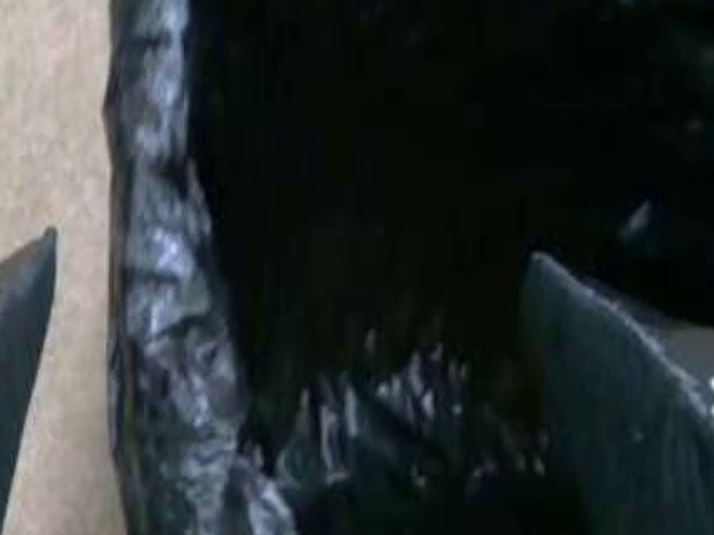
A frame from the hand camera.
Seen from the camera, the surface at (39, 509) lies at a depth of 14.3in.
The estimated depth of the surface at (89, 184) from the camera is 16.7in.
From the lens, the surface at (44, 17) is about 17.7in away.
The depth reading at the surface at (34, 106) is 16.9in.
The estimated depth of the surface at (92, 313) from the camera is 15.8in.
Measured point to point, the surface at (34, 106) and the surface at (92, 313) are 3.9in apart.
